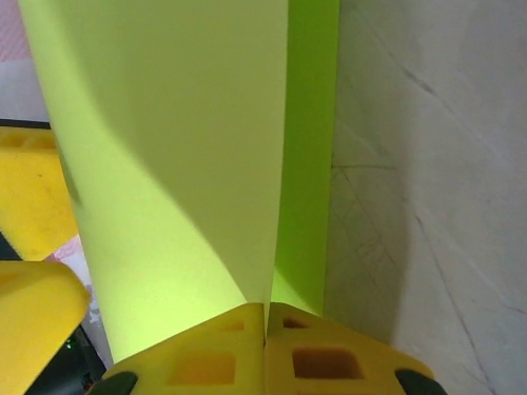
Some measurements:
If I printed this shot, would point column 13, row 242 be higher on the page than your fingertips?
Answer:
yes
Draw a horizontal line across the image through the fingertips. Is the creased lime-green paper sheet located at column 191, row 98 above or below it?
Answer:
above
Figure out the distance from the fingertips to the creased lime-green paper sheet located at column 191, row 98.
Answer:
roughly 5.3 centimeters
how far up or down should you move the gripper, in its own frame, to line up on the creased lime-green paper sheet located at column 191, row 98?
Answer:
up: 4.9 centimeters
